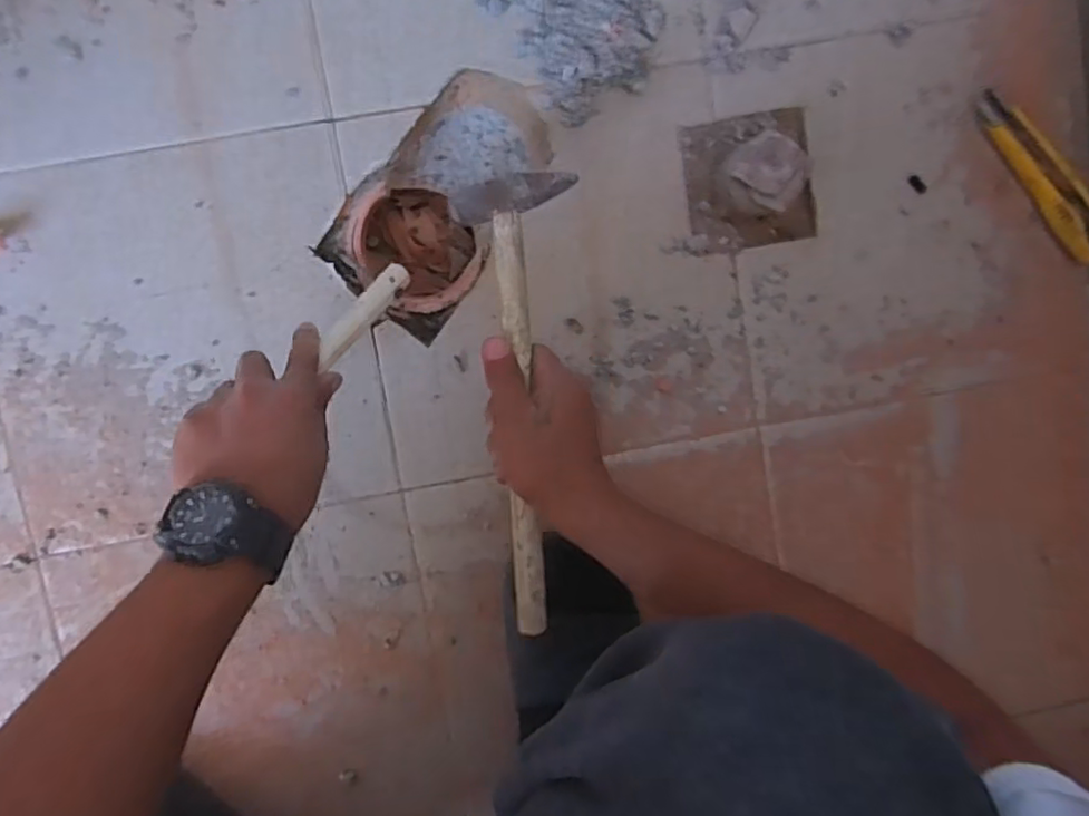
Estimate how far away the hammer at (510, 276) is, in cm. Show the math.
Edge pixels: (548, 170), (519, 632)
Physical span across the line of sight ≈ 32.1 cm
Span in the image = sqrt((548 - 519)^2 + (632 - 170)^2) = 463 px
Focal length ≈ 700 px
Depth = focal length * physical span / span in the image = 700 * 32.1 / 463 = 48.5 cm
